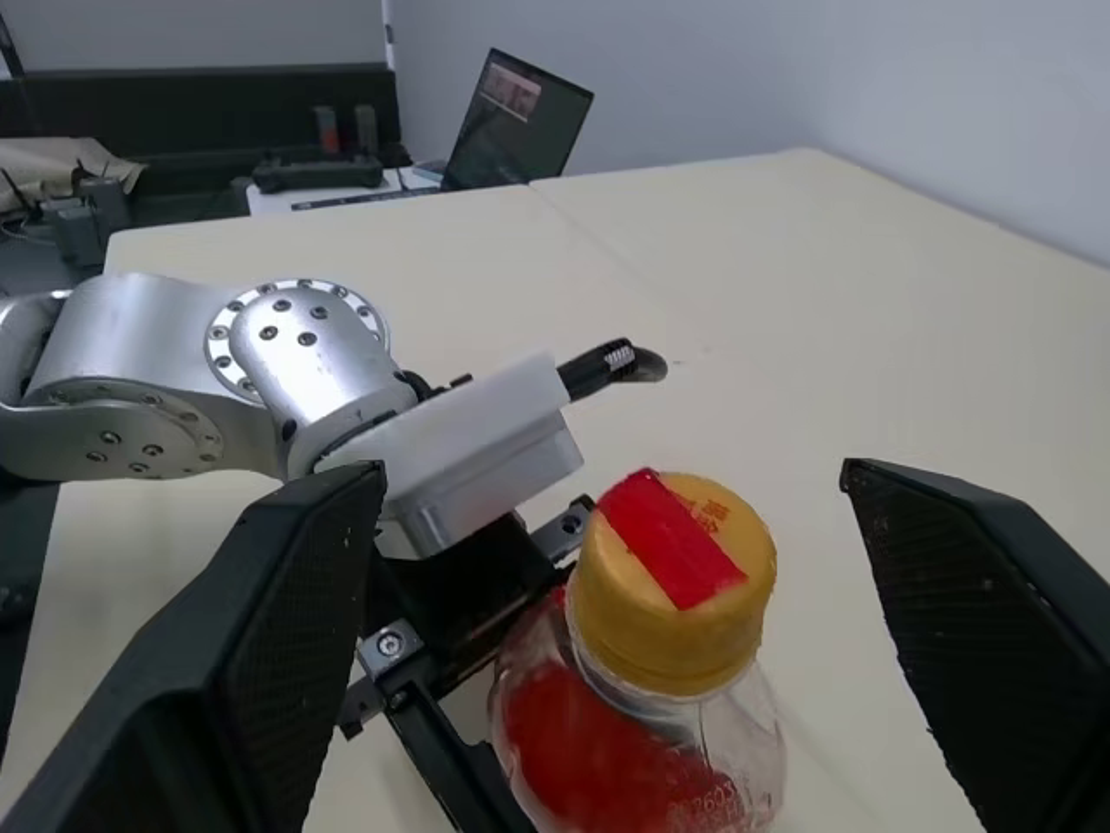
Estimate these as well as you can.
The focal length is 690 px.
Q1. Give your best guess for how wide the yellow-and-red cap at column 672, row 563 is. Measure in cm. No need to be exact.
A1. About 3 cm.

